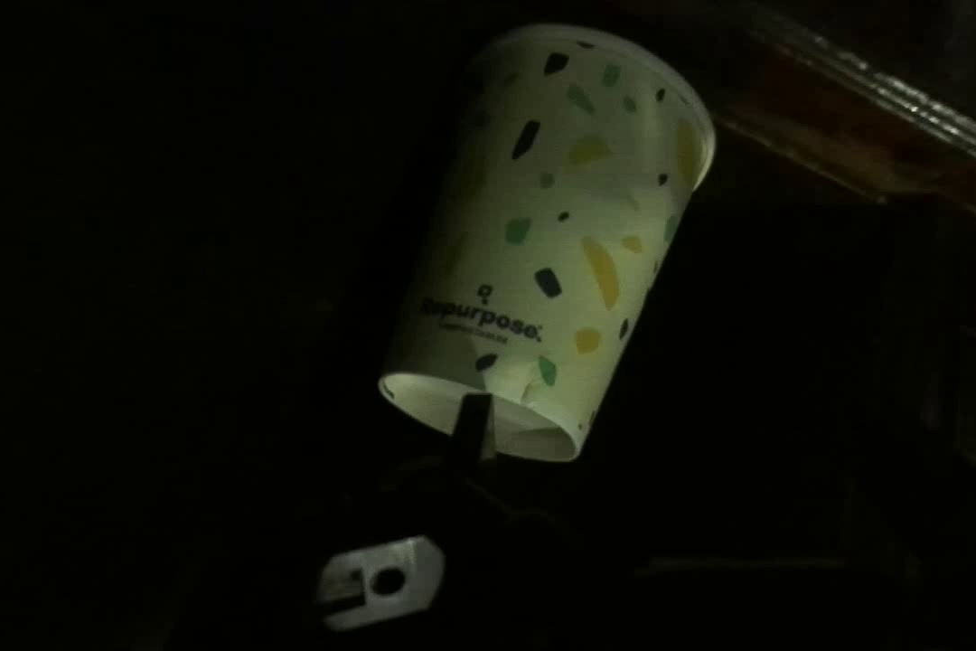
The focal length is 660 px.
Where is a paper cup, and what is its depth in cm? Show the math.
Location: (589, 138)
Edge pixels: (441, 203), (654, 277)
Apparent size = sqrt((654 - 441)^2 + (277 - 203)^2) = 225 px
Physical size: about 6.3 cm
Depth = focal length * physical size / apparent size = 660 * 6.3 / 225 = 18.5 cm
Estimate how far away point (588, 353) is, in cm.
17.5
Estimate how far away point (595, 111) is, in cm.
17.9
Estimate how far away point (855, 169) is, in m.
0.213
